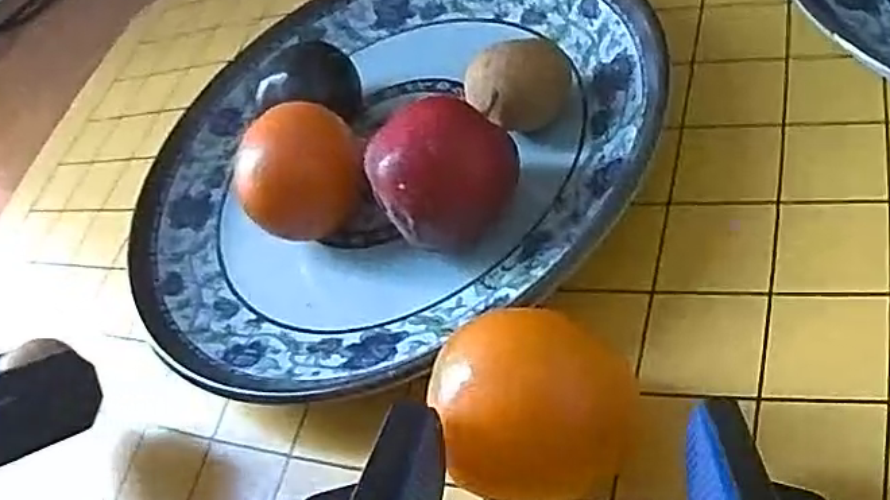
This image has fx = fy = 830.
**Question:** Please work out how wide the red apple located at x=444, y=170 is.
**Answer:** I'd estimate 0.030 metres.

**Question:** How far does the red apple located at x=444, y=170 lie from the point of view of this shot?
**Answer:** Close to 0.160 metres.

